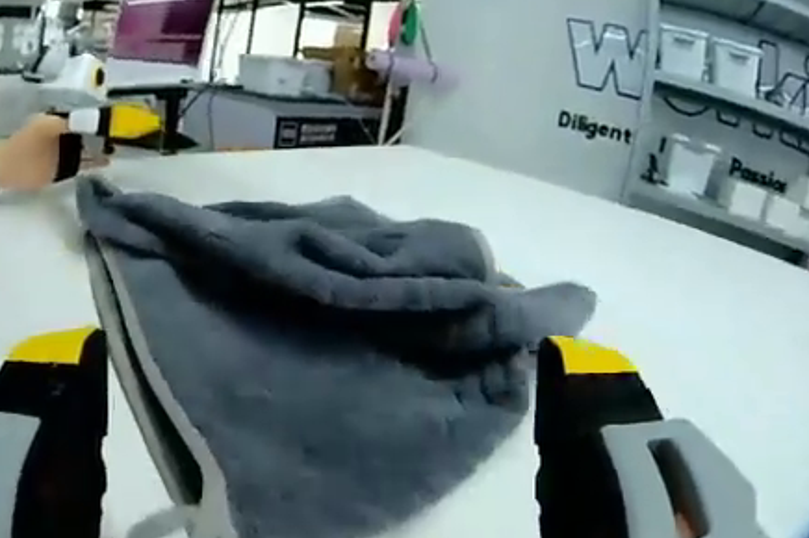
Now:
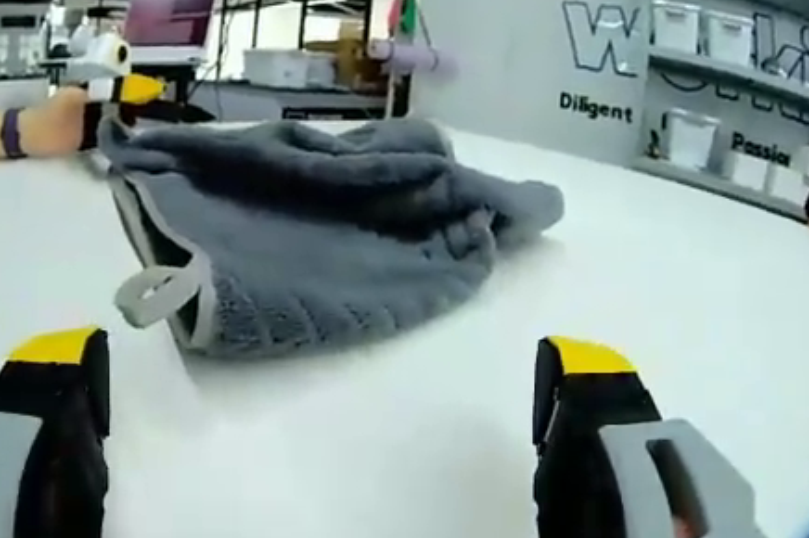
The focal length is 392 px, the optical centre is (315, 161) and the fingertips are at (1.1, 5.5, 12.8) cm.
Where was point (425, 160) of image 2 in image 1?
[464, 289]
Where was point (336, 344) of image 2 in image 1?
[355, 531]
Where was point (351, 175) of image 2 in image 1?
[376, 301]
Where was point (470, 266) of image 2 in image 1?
[506, 414]
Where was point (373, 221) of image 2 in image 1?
[396, 346]
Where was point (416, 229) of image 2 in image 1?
[447, 362]
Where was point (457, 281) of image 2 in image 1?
[491, 434]
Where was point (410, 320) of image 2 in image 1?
[439, 489]
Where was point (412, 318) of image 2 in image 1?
[441, 486]
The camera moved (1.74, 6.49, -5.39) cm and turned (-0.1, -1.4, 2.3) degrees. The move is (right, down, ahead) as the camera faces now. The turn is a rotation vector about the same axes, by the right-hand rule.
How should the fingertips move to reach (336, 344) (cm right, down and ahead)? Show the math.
Same point in image 1: (355, 531)
Lens distortion: too large to triangulate
Estimated depth: about 16.1 cm
Right of the camera: about 0.9 cm
Down from the camera: about 8.1 cm
Offset = (right, down, depth) - fingertips = (0.9, 8.1, 16.1) - (1.1, 5.5, 12.8) = (-0.2, 2.6, 3.3) cm
Between the fingers? no
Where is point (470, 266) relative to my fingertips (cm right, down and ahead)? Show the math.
Same point in image 1: (506, 414)
Lens distortion: too large to triangulate
Estimated depth: about 20.0 cm
Right of the camera: about 8.6 cm
Down from the camera: about 5.8 cm
Offset = (right, down, depth) - fingertips = (8.6, 5.8, 20.0) - (1.1, 5.5, 12.8) = (7.5, 0.3, 7.2) cm
Between the fingers? no
